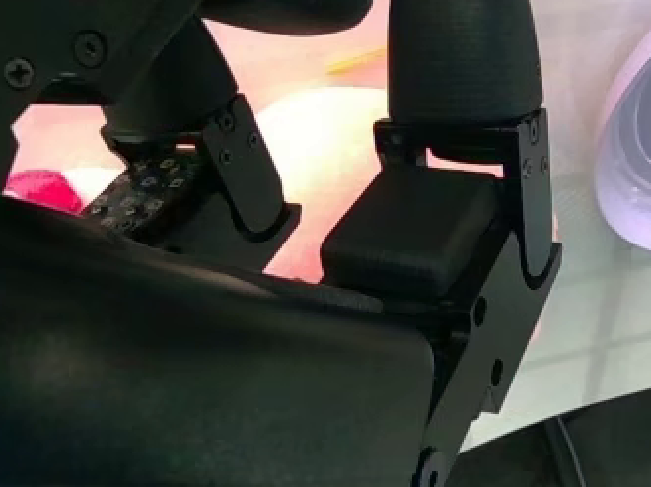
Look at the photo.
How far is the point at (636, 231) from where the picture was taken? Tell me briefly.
The depth of the point at (636, 231) is 34.0 centimetres.
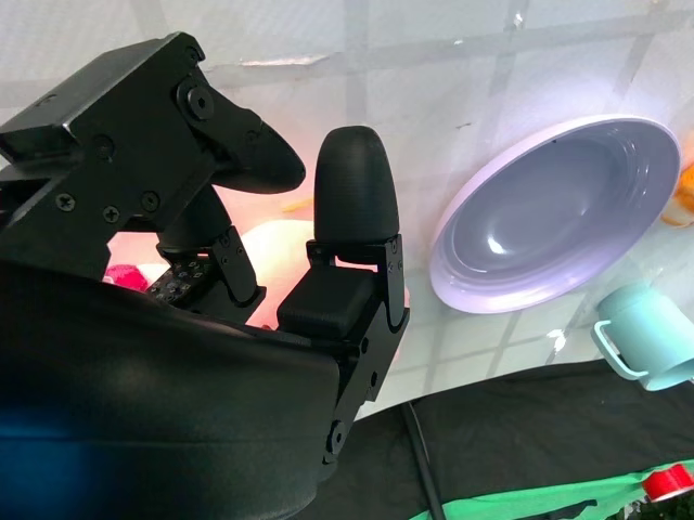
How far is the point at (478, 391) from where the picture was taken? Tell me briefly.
The depth of the point at (478, 391) is 92.6 centimetres.
